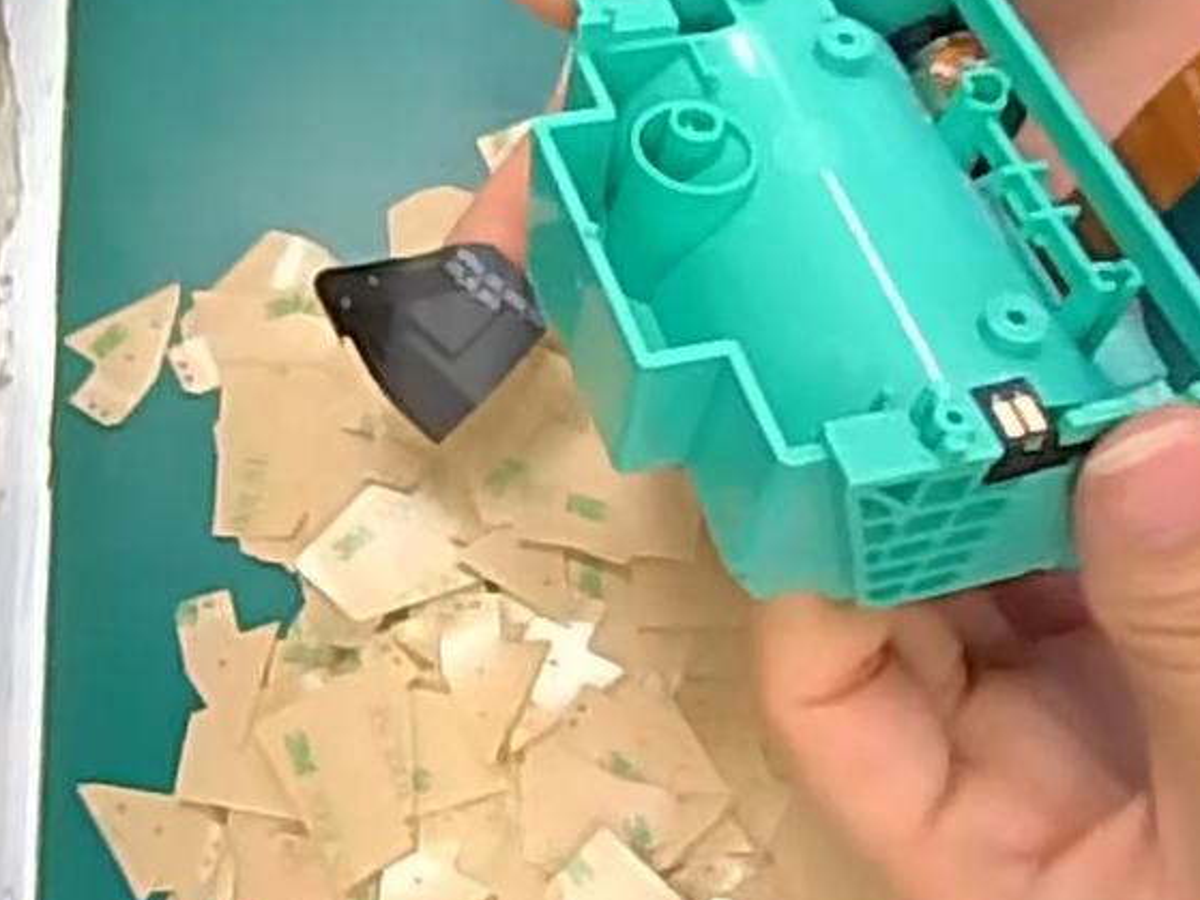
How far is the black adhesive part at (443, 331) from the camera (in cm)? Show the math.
Endpoints: (324, 269), (449, 437)
Physical span ≈ 3.2 cm
Span in the image = √((449 - 324)² + (437 - 269)²) = 209 px
Focal length ≈ 1600 px
Distance from the camera = focal length × physical span / span in the image = 1600 × 3.2 / 209 = 24.5 cm
